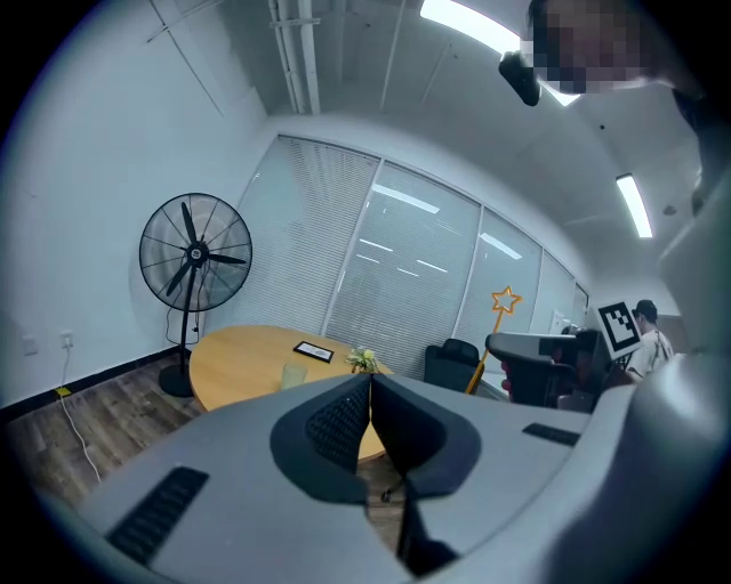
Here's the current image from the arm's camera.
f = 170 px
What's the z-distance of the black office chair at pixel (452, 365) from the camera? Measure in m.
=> 1.252
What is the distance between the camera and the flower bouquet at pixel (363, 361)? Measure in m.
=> 0.919
